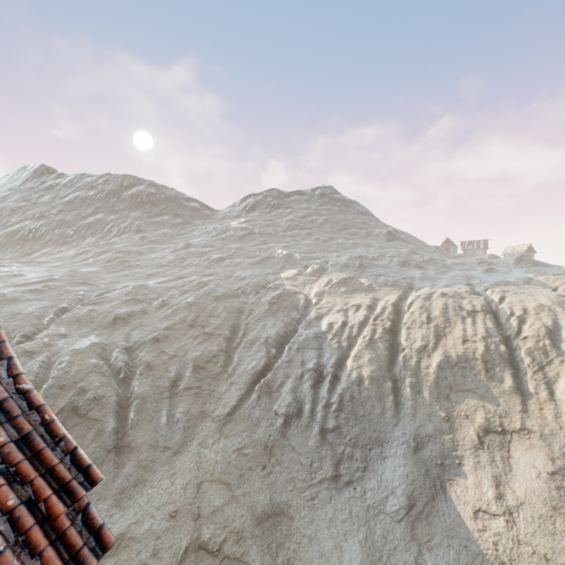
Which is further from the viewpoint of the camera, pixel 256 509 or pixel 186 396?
pixel 186 396

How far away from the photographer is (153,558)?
44.6 ft

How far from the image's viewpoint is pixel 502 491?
50.9 ft

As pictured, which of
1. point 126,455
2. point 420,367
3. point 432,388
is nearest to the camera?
point 126,455

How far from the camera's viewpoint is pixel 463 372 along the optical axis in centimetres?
2298

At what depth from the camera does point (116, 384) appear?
23.4 m

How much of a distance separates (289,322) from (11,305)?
33.4 m

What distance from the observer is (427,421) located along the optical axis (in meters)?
20.0

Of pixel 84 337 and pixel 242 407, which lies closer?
pixel 242 407

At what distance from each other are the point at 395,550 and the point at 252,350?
59.6ft

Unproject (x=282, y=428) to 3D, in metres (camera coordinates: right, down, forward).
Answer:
(-0.03, 10.47, 20.25)

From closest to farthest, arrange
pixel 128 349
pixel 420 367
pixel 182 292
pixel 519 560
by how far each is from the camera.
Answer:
pixel 519 560
pixel 420 367
pixel 128 349
pixel 182 292

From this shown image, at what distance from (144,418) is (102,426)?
102 inches

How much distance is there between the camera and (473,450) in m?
17.7

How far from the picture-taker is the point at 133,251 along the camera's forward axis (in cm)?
6328

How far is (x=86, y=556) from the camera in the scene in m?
2.40

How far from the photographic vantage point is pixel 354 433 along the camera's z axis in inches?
779

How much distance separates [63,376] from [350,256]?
4567 centimetres

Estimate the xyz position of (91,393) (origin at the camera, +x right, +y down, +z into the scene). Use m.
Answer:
(-14.56, 8.44, 21.52)

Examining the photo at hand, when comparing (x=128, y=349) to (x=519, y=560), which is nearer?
(x=519, y=560)

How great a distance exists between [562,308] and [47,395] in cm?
4552

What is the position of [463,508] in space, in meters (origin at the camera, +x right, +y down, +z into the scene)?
(9.68, 12.14, 15.14)

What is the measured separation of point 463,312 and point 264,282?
2670 cm
